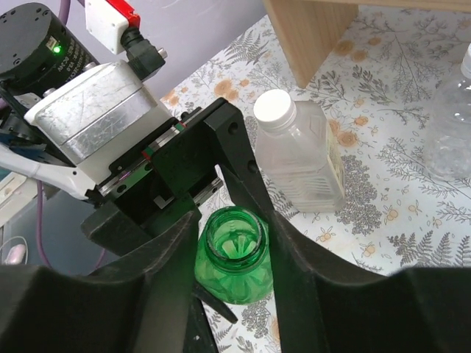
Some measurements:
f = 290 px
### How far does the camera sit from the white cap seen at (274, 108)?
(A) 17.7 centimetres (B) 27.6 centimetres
B

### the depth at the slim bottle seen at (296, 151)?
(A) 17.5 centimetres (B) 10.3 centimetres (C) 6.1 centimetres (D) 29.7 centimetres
D

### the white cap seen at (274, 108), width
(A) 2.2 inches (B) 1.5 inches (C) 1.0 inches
B

